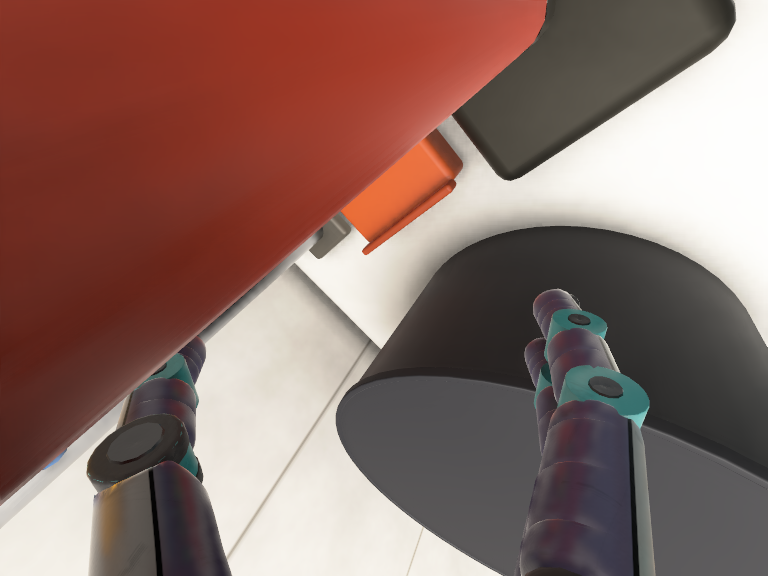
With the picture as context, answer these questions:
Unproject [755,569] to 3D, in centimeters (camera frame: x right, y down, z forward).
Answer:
(24.1, 18.3, 21.6)

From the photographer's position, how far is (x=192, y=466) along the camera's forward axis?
0.075 metres

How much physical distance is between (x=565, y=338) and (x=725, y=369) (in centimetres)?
23.5

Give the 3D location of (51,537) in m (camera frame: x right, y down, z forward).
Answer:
(-0.365, 0.274, 0.365)

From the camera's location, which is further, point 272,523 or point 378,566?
point 378,566

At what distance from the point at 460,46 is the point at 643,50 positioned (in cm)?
24.0

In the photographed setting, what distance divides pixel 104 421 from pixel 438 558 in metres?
0.633

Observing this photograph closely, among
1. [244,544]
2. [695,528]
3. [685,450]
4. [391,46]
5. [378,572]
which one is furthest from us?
[378,572]

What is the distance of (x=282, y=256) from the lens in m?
0.050

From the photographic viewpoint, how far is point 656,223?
12.99 inches

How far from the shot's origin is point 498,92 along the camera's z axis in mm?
283

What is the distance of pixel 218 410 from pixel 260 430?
72mm

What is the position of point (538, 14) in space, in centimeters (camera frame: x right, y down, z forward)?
(8.4, -14.8, 18.0)

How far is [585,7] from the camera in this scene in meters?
0.229

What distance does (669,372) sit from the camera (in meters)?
0.213

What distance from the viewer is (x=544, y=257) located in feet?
1.072

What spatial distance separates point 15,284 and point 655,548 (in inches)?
15.06

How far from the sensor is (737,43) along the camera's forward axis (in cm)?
23.8

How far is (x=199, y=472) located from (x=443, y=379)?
7.20 inches

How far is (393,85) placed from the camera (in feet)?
0.190

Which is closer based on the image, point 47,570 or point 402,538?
point 47,570

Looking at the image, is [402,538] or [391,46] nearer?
[391,46]

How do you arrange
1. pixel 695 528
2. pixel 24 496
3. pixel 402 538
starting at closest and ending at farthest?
pixel 695 528
pixel 24 496
pixel 402 538
